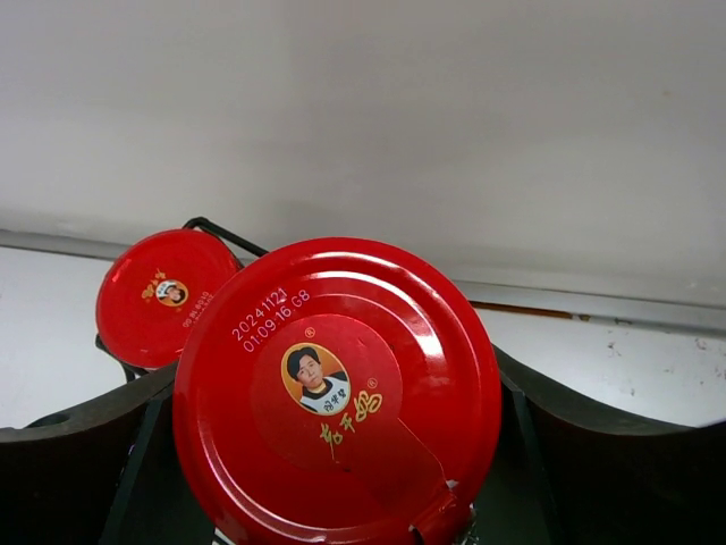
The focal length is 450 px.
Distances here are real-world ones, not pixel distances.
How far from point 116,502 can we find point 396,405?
49 mm

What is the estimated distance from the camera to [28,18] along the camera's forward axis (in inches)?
10.35

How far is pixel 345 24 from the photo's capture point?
0.232 metres

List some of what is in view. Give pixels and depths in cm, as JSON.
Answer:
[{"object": "red lid", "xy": [338, 392], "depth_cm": 8.7}]

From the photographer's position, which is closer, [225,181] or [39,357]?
[225,181]

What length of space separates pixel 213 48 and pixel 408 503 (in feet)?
0.880

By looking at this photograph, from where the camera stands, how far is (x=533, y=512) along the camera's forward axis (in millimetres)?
72

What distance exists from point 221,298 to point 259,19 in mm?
204

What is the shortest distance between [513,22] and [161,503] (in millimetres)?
237

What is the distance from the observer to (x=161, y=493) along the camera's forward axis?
0.271 ft

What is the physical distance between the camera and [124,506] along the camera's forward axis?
7.0cm

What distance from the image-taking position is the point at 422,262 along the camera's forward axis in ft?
0.317

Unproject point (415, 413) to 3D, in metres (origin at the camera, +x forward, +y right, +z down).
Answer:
(0.085, 0.010, 0.026)

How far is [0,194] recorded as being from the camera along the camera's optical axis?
1.624 ft

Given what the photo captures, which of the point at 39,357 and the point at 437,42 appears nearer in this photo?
the point at 437,42

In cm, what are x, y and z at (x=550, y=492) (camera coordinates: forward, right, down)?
(6.5, 2.7, 3.2)

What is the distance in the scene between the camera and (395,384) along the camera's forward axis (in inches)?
3.43

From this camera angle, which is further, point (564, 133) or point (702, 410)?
point (702, 410)
